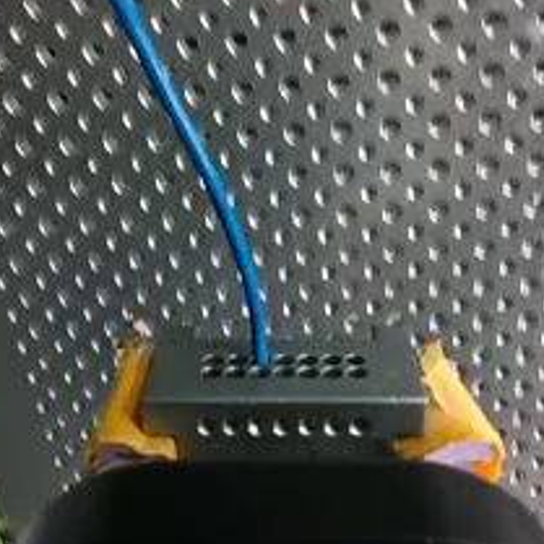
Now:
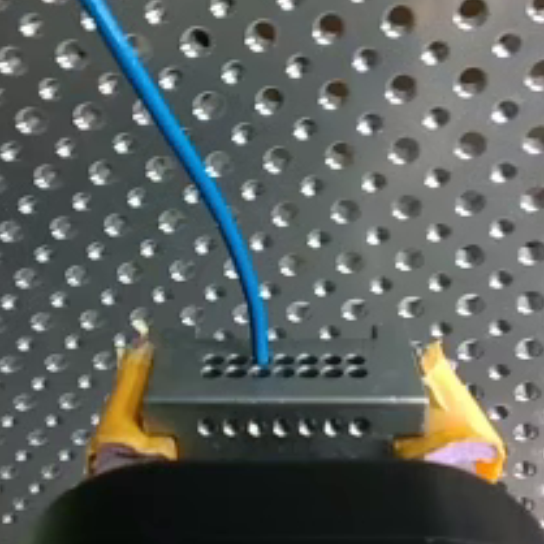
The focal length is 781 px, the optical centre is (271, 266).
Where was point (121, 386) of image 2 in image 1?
on the gripper
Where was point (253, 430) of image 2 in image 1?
moved
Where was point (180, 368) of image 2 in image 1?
on the gripper
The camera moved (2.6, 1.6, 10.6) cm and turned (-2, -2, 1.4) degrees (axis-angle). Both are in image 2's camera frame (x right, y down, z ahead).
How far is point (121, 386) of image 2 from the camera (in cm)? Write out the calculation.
Match in image 1: it moves with the camera, so can't triangulate
Depth by eye ≈ 12.5 cm
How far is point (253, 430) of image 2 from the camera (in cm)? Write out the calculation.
Match in image 1: it moved, so can't triangulate
Depth by eye ≈ 11.6 cm
